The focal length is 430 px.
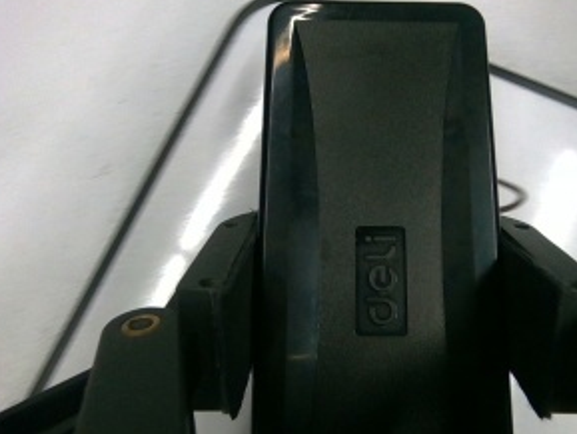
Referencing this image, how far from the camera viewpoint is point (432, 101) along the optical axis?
8.1cm

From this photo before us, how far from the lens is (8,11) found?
14.6 cm

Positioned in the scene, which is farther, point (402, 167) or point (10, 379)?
point (10, 379)

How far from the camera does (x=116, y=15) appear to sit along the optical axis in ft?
0.465

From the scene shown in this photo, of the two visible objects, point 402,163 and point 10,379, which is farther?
point 10,379

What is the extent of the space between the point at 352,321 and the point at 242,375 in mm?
21

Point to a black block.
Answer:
(374,227)

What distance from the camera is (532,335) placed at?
0.065 m

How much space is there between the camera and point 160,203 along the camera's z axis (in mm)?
125

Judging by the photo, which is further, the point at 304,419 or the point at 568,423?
the point at 568,423

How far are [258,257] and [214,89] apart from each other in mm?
68

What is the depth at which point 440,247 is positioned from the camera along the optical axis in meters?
0.076

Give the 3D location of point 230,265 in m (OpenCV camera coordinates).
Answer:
(-0.009, 0.008, 0.073)

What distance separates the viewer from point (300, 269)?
76mm

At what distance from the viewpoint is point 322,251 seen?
7.7cm

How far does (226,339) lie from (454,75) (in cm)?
6.3

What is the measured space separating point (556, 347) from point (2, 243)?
0.140 meters

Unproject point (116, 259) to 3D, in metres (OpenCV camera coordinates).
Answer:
(-0.047, 0.012, 0.124)
